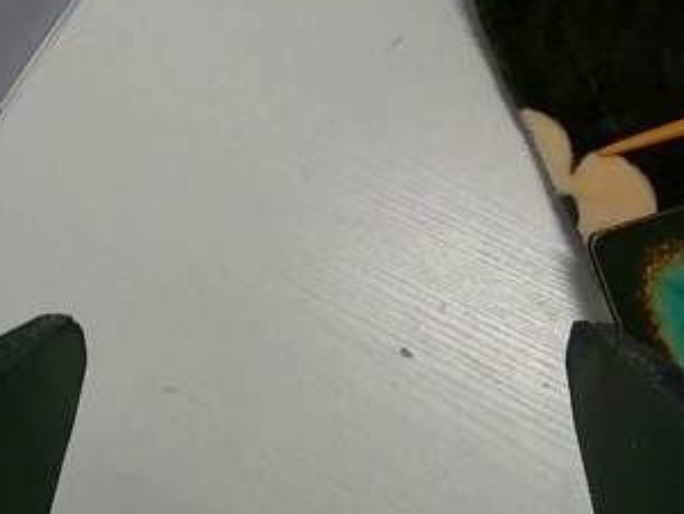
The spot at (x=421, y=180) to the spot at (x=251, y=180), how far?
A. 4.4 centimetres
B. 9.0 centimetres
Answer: B.
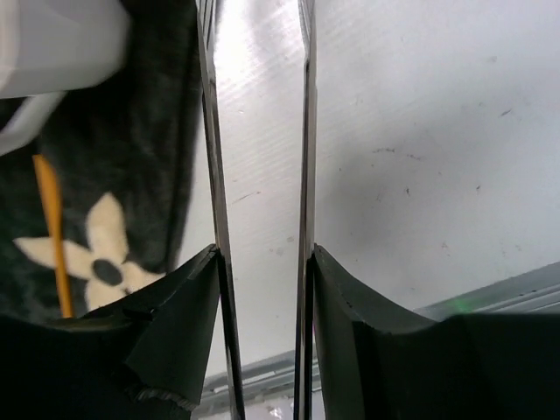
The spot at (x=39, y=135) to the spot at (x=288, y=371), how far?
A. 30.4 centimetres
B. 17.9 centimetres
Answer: A.
